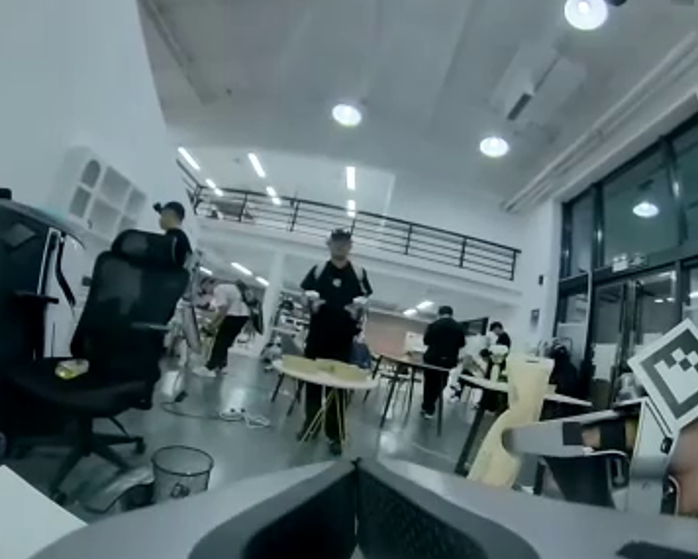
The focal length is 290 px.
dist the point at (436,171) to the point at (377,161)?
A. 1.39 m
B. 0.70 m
A.
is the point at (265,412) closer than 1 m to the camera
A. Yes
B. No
B.
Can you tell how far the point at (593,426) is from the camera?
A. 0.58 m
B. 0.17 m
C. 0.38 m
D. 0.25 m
B.
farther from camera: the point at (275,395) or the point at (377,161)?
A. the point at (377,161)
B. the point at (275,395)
A.
